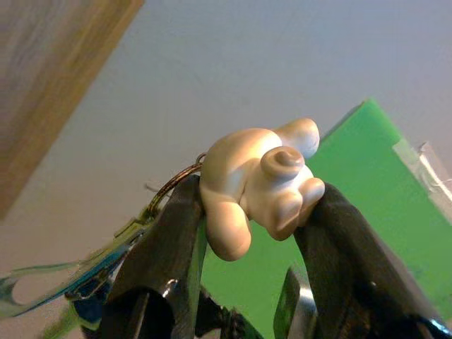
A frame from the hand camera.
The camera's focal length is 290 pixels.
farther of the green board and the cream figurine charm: The green board
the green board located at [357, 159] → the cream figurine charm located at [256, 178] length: 390 millimeters
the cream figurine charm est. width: 35 millimeters
